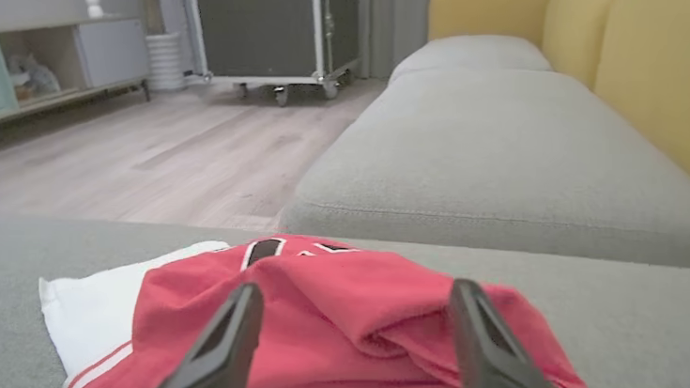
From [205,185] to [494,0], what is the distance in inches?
71.67

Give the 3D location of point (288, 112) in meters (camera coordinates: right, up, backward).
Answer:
(-0.303, 0.430, -2.578)

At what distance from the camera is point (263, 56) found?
2649mm

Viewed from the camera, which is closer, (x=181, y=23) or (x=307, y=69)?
(x=307, y=69)

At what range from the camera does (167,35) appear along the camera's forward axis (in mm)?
3159

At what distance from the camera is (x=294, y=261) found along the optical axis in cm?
19.2

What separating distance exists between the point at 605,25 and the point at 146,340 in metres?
1.57

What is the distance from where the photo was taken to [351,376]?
0.567ft

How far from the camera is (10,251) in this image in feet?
1.31

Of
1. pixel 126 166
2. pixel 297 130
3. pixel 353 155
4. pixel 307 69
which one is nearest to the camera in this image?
pixel 353 155

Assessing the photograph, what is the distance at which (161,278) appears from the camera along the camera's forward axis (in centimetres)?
22.0

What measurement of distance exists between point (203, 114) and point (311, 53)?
2.214ft

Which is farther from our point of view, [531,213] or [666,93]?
[666,93]

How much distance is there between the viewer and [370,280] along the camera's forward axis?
180 mm

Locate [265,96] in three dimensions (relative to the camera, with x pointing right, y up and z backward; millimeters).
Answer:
(-503, 604, -3038)

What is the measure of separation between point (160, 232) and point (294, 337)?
29.2 cm

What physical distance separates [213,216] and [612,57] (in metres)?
1.17

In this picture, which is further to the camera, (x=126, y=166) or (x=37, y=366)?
(x=126, y=166)

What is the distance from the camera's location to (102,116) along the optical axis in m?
2.65

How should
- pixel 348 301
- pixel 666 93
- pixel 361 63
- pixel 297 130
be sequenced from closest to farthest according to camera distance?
pixel 348 301 → pixel 666 93 → pixel 297 130 → pixel 361 63

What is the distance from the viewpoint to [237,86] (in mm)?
3313

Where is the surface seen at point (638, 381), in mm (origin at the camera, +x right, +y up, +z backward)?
(157, -100, -233)

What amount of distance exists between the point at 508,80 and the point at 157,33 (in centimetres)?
275.0
